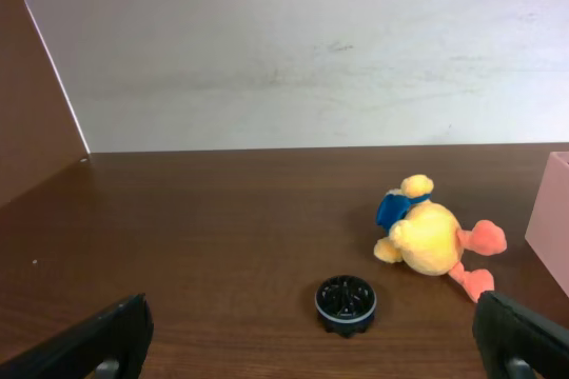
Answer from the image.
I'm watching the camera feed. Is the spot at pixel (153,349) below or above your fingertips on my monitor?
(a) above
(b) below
(b) below

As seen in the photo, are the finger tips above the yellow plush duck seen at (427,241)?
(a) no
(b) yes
(a) no

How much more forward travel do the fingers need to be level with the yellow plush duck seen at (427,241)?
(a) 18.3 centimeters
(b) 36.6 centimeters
(a) 18.3 centimeters

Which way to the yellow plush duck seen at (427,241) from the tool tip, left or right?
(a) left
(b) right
(b) right

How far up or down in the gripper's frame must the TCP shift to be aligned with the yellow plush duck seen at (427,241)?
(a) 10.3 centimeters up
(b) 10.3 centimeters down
(b) 10.3 centimeters down

